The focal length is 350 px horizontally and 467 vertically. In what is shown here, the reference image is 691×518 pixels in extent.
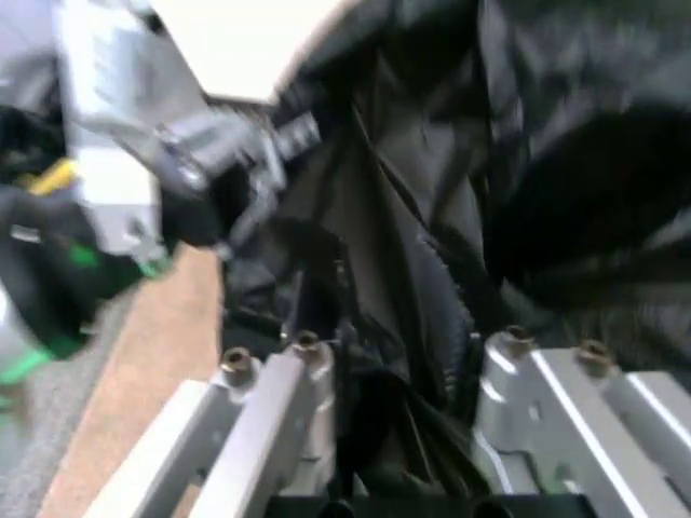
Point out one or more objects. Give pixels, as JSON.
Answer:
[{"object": "garbage bag", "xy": [432, 194]}]

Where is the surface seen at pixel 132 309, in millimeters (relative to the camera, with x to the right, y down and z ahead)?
(-431, 76, 712)

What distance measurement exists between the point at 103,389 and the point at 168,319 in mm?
155

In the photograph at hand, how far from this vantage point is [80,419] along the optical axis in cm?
65.1

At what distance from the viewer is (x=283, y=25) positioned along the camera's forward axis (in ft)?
1.911

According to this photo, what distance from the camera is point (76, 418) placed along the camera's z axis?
0.655 meters

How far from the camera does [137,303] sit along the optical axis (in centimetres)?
71.3

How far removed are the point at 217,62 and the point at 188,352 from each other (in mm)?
445

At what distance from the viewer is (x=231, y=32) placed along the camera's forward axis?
64.4cm

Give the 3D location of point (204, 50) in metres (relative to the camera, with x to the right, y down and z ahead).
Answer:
(-0.282, -0.322, 0.712)

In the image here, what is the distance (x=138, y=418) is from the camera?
619mm

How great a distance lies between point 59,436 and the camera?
0.649 m

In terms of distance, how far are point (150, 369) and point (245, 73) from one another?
474 millimetres

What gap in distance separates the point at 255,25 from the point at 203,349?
1.447 ft

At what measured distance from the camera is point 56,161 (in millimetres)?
904
